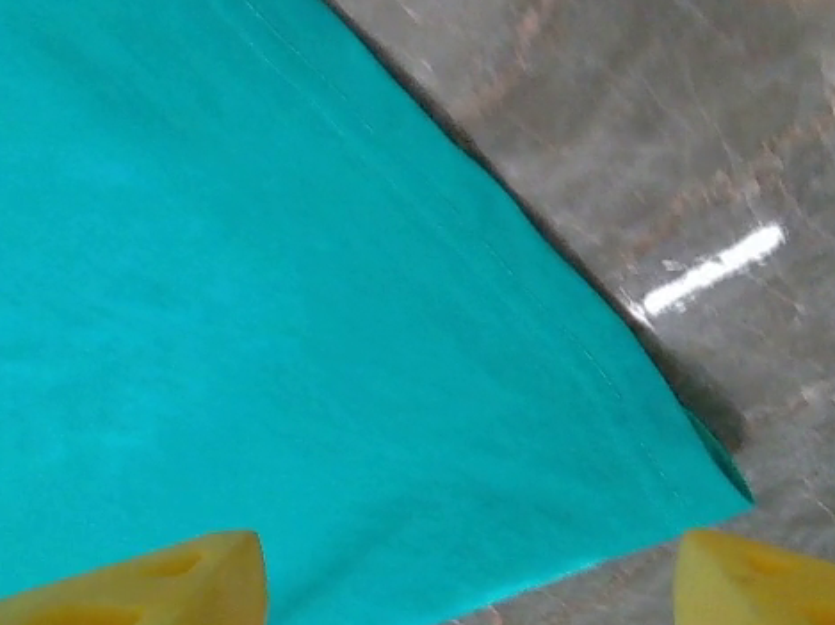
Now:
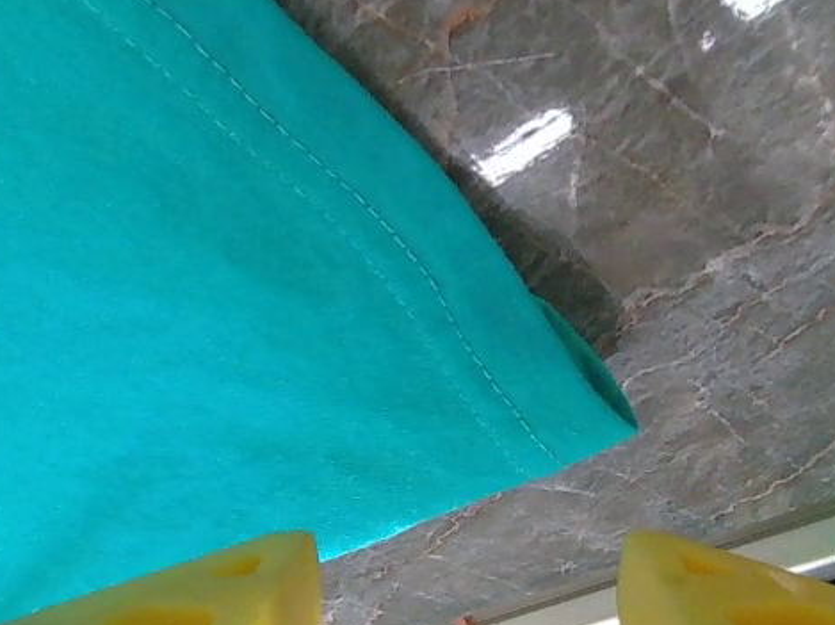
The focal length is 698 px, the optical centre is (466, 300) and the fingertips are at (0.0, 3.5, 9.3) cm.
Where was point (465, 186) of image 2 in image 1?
[639, 334]
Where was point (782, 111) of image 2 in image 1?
out of view
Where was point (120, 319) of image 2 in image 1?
[412, 405]
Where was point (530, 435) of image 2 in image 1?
[678, 501]
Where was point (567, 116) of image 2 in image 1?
[703, 297]
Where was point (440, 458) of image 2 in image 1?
[615, 512]
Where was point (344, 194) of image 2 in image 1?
[565, 336]
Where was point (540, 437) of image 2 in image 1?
[685, 502]
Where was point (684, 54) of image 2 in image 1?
[775, 265]
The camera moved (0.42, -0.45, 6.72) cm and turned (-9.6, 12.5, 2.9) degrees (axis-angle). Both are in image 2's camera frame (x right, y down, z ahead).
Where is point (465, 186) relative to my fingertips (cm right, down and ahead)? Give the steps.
In image 1: (639, 334)
Lens distortion: small
Without the rotation = (639, 334) rotated by (9.6, -12.5, -2.9) degrees = (482, 212)
Disparity in y = 212 - 186 = 26 px
Pixels from centre = 212 - 300 = -88 px
Depth = (focal length × move down - pixels from centre × move ahead) / disparity = (698 × (-0.45) - (-88) × 6.72) / 26 = (-314.1 - (-591.36)) / 26 = 277.26 / 26 = 10.7 cm
Right of the camera = (x - centre x) × depth / focal length = (465 - 466) × 10.7 / 698 = 0.0 cm
Down from the camera = (y - centre y) × depth / focal length = (186 - 300) × 10.7 / 698 = -1.7 cm
From the fingertips = (right, down, depth) - fingertips = (0.0, -1.7, 10.7) - (0.0, 3.5, 9.3) = (0.0, -5.2, 1.4) cm
Between the fingers? no
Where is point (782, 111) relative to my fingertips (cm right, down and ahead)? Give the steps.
In image 1: out of view, so can't triangulate
Depth ≈ 9.1 cm
Right of the camera = (x - centre x) × depth / focal length = (782 - 466) × 9.1 / 698 = 4.1 cm
Down from the camera = (y - centre y) × depth / focal length = (111 - 300) × 9.1 / 698 = -2.5 cm
From the fingertips = (right, down, depth) - fingertips = (4.1, -2.5, 9.1) - (0.0, 3.5, 9.3) = (4.1, -6.0, -0.2) cm
Between the fingers? no
